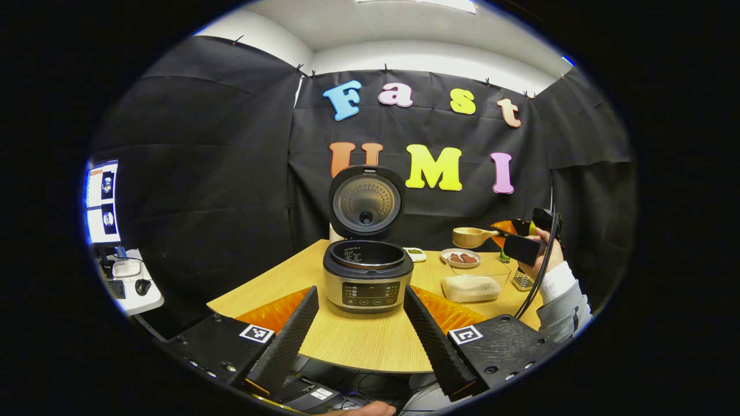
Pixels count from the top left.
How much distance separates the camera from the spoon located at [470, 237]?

The spoon located at [470, 237] sits about 349 millimeters away.

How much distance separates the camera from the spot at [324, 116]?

The spot at [324, 116] sits about 989 millimeters away.

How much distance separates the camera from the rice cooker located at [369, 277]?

The rice cooker located at [369, 277] sits about 340 millimeters away.

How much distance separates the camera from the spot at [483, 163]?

The spot at [483, 163] sits about 931 millimeters away.

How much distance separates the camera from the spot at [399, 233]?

The spot at [399, 233] sits about 1044 millimeters away.

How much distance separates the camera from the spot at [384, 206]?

The spot at [384, 206] sits about 522 millimeters away.

